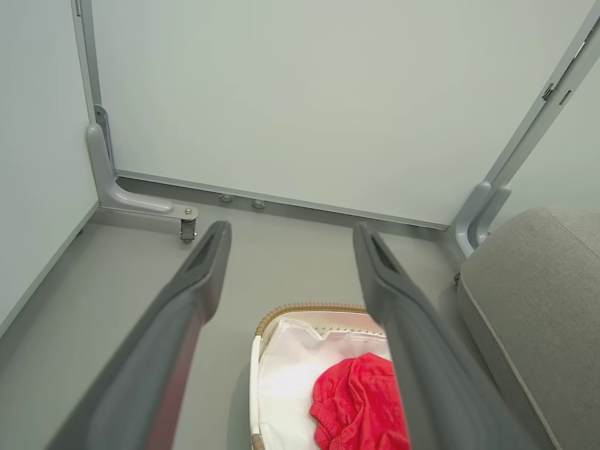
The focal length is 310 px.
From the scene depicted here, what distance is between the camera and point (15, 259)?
1.323 ft

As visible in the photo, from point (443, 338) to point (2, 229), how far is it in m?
0.521

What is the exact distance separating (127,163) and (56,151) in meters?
0.268

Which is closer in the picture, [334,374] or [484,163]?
[334,374]

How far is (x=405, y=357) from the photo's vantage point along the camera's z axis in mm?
67

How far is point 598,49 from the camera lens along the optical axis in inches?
24.93

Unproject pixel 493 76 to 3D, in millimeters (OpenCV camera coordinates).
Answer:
(418, -321, 655)

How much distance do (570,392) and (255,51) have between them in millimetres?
770

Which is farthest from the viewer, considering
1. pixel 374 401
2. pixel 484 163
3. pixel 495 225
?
pixel 495 225

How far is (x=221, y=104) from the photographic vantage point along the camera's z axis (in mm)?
647

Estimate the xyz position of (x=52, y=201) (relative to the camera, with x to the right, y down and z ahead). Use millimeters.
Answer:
(-408, -38, 468)

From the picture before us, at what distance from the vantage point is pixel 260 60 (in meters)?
0.599

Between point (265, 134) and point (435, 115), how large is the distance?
1.293 feet

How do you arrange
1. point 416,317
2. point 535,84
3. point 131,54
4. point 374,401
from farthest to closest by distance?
point 535,84
point 131,54
point 374,401
point 416,317

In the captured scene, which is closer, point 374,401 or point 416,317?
point 416,317

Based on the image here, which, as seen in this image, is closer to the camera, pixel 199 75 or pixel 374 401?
pixel 374 401

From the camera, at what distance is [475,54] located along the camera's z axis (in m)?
0.624

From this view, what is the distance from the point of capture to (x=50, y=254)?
48.8 cm

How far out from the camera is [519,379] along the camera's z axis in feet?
1.702

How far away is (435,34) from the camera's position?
594 mm

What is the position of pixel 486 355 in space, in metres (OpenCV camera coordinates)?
(0.363, 0.255, 0.608)

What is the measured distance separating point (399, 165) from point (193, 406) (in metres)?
0.677

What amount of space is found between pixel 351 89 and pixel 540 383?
0.624 m
